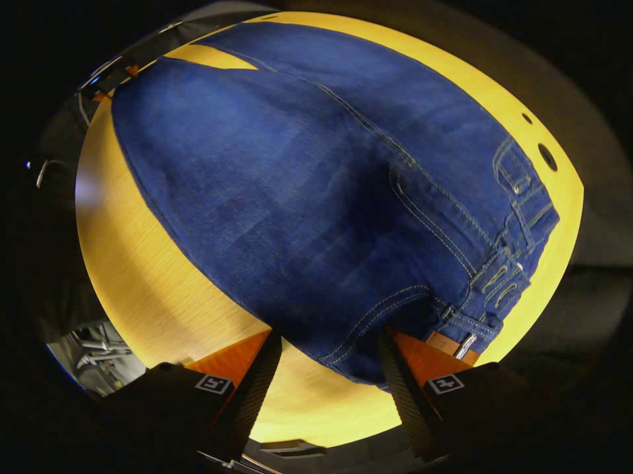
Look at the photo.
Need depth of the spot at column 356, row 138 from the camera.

That's 14.8 cm.

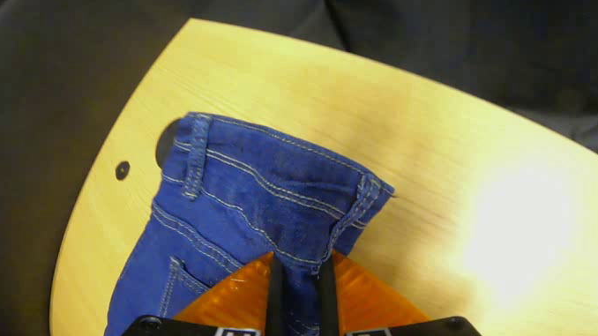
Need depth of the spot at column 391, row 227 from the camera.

That's 16.6 cm.

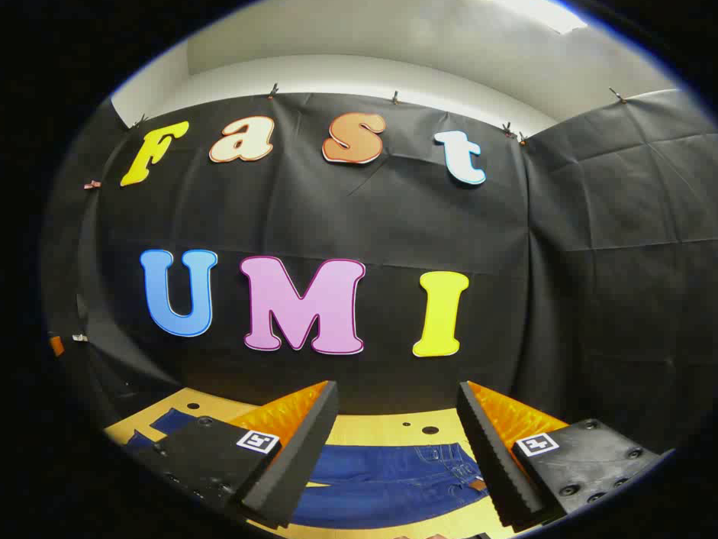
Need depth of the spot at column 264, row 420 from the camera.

That's 8.4 cm.

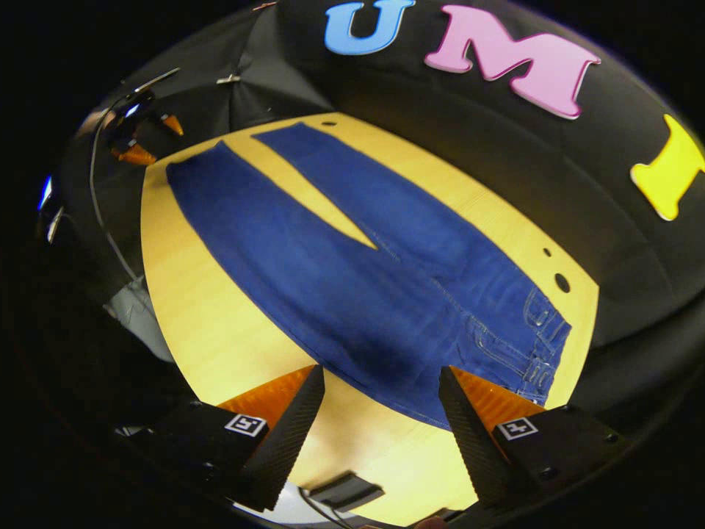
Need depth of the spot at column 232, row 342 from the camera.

That's 25.8 cm.

